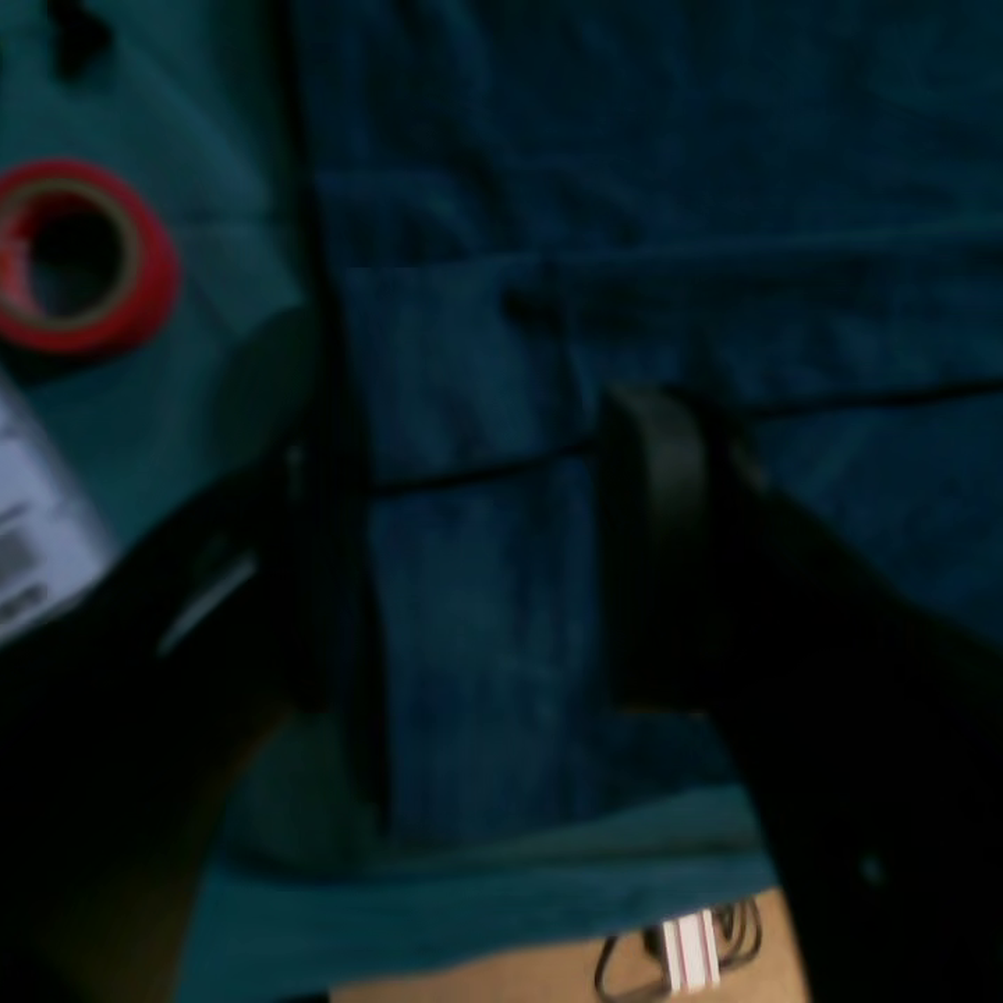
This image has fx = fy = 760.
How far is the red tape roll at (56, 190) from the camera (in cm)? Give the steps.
True size ~ 4.7 cm
Opposite edges: (33, 350), (104, 172)
Size in the image = sqrt((104 - 33)**2 + (350 - 172)**2) = 192 px
Depth = focal length * true size / size in the image = 760 * 4.7 / 192 = 18.6 cm
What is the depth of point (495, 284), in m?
0.20
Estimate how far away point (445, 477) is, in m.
0.20
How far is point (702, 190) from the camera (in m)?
0.21
